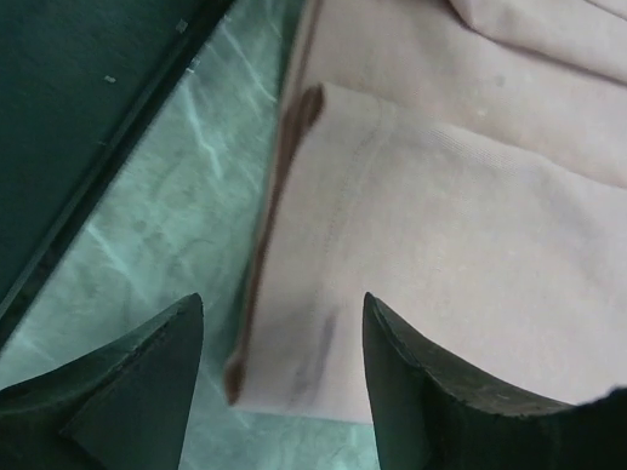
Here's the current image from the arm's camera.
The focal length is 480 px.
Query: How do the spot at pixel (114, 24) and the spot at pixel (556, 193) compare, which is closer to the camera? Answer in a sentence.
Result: The spot at pixel (114, 24) sits closer.
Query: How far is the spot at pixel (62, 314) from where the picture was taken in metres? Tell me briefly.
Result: 0.148 m, roughly.
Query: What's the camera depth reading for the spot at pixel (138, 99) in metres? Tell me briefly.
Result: 0.144 m or so.
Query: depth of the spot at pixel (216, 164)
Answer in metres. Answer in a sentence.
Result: I'd estimate 0.155 m.
